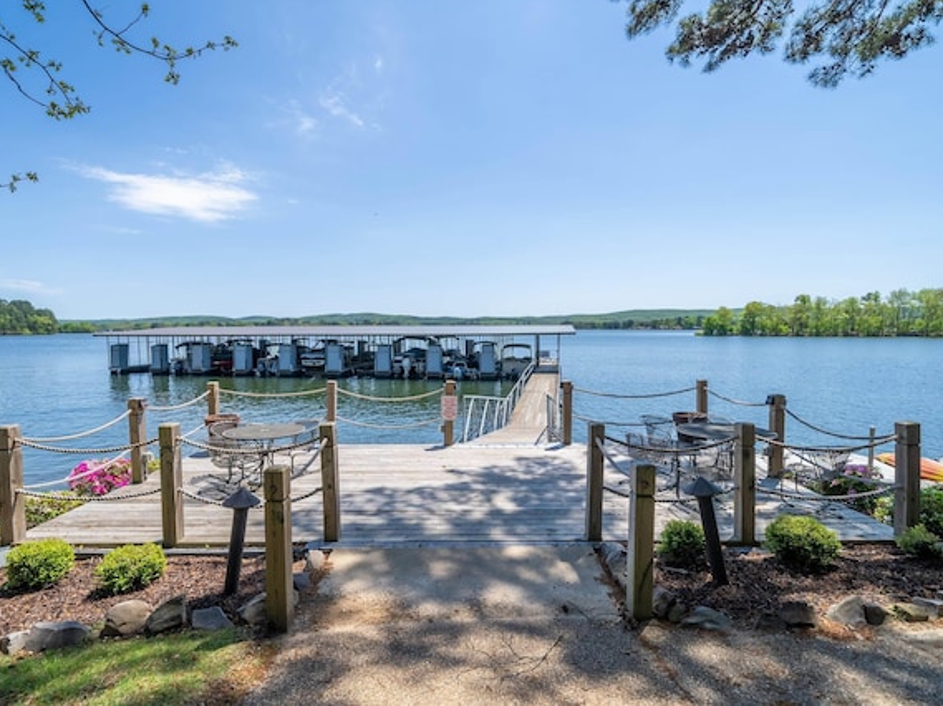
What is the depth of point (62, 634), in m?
3.102
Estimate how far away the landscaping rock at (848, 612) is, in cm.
330.9
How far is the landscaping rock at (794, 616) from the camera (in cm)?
318.2
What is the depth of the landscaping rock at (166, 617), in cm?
327.0
